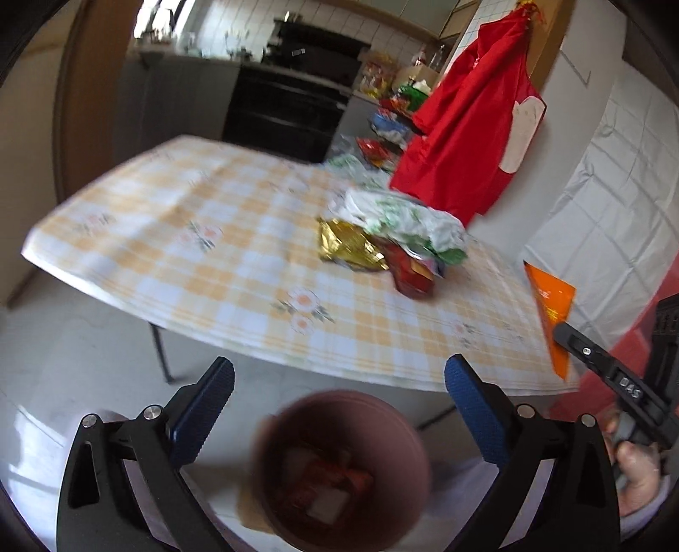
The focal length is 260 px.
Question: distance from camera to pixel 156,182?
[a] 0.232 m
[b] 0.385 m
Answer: b

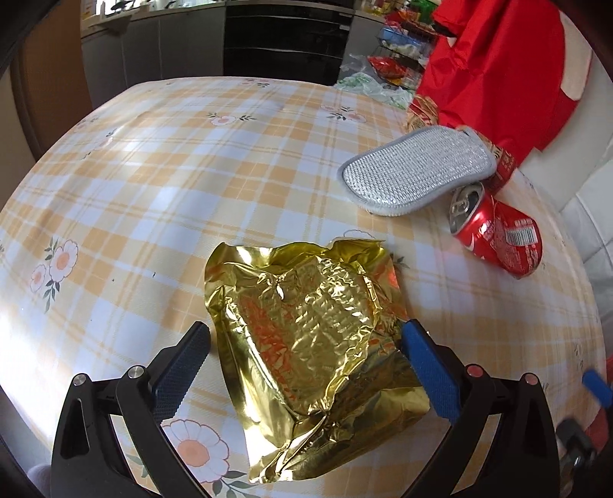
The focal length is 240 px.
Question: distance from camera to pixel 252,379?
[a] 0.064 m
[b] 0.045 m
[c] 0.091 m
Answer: c

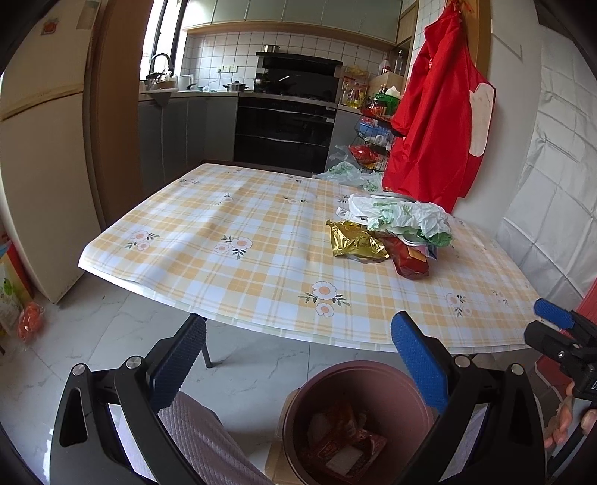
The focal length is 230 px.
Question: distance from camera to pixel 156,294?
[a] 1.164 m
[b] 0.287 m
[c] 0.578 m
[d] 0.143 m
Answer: b

